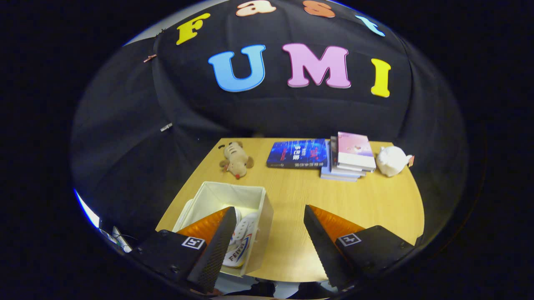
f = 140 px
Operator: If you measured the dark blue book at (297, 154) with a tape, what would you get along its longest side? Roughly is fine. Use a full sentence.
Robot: At its longest, the dark blue book at (297, 154) measures roughly 11 in.
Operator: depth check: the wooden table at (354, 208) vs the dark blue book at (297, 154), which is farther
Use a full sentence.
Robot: Comparing how far the wooden table at (354, 208) and the dark blue book at (297, 154) are from the camera, the farther is the dark blue book.
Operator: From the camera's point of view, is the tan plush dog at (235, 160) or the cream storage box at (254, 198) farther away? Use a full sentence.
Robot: Of the cream storage box at (254, 198) and the tan plush dog at (235, 160), the camera is farther from the tan plush dog.
